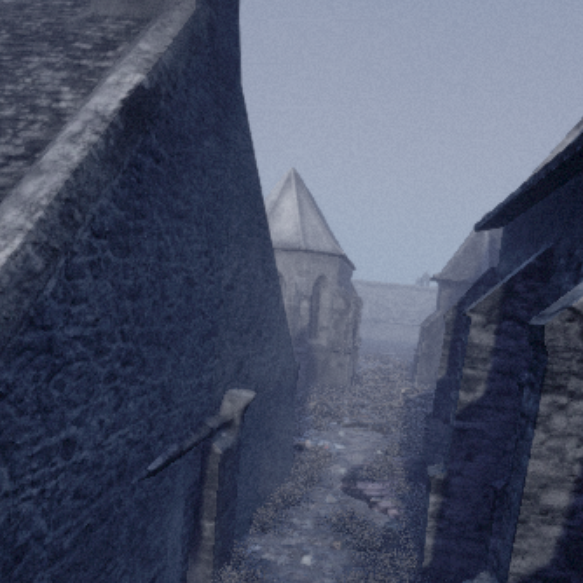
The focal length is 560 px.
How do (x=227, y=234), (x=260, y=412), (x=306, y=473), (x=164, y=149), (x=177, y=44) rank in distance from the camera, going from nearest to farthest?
(x=164, y=149) < (x=177, y=44) < (x=227, y=234) < (x=260, y=412) < (x=306, y=473)

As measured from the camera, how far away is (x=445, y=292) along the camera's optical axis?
1399 inches

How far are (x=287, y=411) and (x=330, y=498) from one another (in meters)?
2.49

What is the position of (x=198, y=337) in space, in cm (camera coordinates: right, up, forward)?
(-130, -73, 826)

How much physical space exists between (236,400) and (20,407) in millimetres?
5725

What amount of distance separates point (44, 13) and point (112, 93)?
2.99 m

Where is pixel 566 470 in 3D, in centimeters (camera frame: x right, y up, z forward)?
(251, -163, 464)

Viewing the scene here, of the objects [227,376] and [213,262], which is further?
[227,376]

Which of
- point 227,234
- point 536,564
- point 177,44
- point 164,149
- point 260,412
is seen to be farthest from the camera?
point 260,412

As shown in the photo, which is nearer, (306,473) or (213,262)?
(213,262)

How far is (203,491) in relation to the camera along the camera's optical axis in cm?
874

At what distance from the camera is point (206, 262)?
8498 mm

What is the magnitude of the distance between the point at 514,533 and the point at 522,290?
4.95 m

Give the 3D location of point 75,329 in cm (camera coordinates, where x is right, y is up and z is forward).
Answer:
(-171, -35, 477)

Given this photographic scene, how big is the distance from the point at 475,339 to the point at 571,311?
4329 mm

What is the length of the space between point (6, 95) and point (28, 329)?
10.8 ft

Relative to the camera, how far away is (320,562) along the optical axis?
1003cm

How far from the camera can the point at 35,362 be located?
421 centimetres

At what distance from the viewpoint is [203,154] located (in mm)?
8082

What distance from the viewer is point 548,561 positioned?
4626 mm

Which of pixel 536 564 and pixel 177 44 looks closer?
pixel 536 564

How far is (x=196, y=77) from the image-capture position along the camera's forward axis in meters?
7.62

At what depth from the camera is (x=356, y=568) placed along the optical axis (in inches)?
391
